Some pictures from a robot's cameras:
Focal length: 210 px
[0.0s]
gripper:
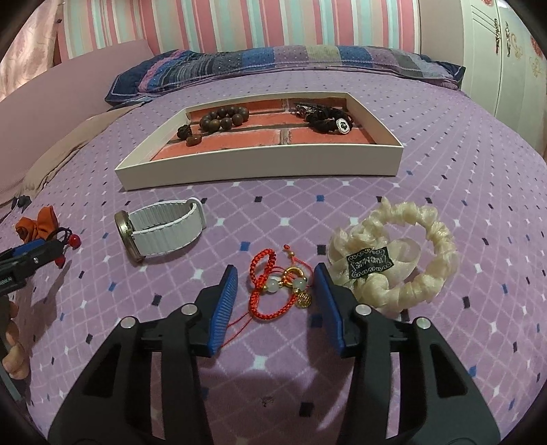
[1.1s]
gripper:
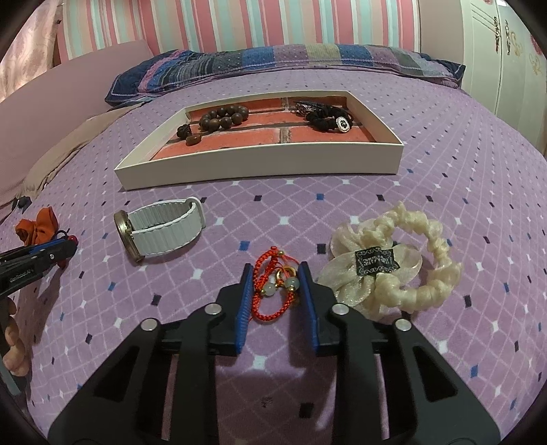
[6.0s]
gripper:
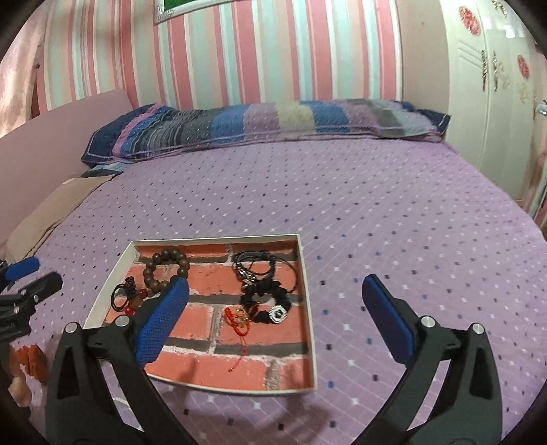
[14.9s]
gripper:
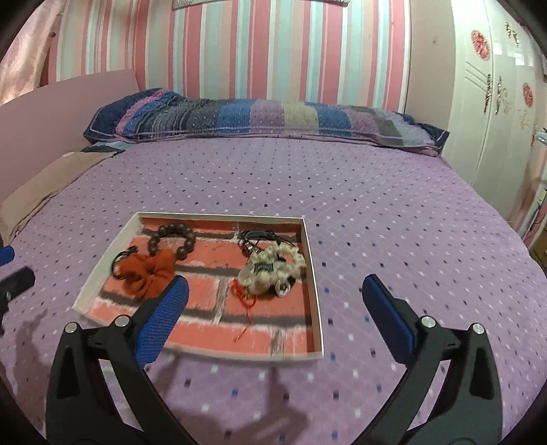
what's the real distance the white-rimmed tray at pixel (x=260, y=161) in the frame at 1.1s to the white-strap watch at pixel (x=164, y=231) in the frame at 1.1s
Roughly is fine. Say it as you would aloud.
eleven centimetres
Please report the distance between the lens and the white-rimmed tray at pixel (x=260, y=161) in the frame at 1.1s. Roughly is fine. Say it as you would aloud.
nineteen centimetres
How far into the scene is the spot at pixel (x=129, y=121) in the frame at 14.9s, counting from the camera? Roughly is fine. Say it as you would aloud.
ninety-six centimetres
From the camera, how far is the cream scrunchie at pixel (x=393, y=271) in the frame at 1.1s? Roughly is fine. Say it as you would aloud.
ten centimetres
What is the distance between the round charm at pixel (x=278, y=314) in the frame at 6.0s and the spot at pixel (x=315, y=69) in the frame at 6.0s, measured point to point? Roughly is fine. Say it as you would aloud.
one hundred fifty-five centimetres
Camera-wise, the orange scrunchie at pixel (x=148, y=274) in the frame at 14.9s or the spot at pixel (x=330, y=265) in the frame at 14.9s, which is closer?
the orange scrunchie at pixel (x=148, y=274) in the frame at 14.9s
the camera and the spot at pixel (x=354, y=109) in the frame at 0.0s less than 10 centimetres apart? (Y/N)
N
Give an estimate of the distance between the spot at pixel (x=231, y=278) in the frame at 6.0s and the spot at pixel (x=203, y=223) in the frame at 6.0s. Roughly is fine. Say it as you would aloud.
seventeen centimetres
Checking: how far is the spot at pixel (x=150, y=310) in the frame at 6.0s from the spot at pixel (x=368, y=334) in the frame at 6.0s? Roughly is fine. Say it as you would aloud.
twenty-five centimetres
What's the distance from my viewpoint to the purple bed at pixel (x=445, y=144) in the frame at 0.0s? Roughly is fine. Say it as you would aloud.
twenty-four centimetres
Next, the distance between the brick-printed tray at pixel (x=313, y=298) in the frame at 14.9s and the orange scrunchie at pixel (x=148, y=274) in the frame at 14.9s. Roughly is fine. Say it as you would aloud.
twenty-two centimetres
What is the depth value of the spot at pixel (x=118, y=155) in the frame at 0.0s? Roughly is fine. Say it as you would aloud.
thirty-four centimetres
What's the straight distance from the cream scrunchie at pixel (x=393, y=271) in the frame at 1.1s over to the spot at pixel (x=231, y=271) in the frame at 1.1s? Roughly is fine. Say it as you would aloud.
ten centimetres
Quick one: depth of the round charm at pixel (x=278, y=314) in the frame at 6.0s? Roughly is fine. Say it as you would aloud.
twenty-five centimetres
